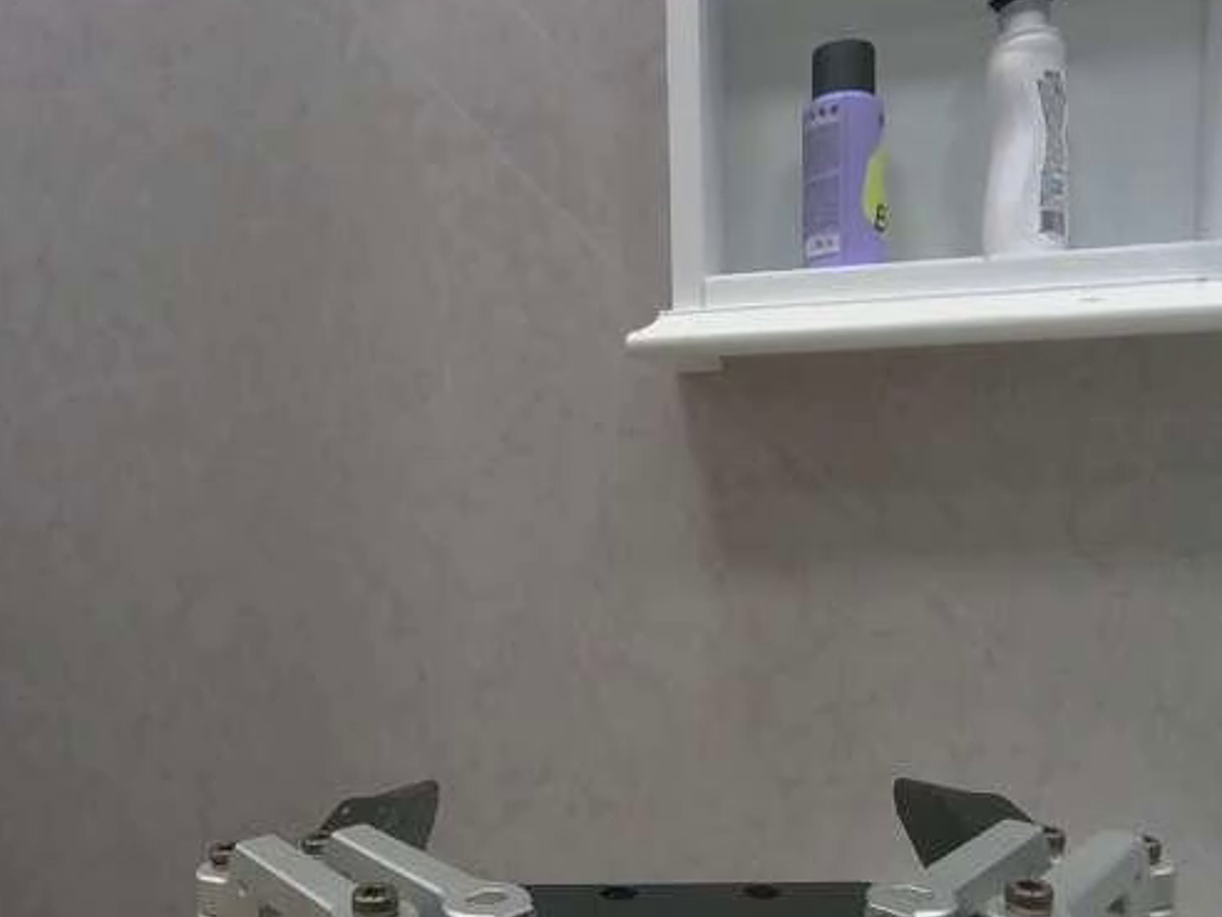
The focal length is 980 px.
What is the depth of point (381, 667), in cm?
63.6
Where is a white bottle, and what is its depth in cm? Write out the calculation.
Pixel: (1024, 202)
Edges: (992, 116), (1066, 116)
Span in the image = 1066 - 992 = 74 px
Actual span ~ 3.2 cm
Depth = focal length * actual span / span in the image = 980 * 3.2 / 74 = 42.4 cm
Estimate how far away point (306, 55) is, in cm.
57.6
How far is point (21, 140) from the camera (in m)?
0.63
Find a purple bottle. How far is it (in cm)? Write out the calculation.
Pixel: (843, 200)
Edges: (845, 41), (845, 264)
Span in the image = 264 - 41 = 223 px
Actual span ~ 10.0 cm
Depth = focal length * actual span / span in the image = 980 * 10.0 / 223 = 43.9 cm
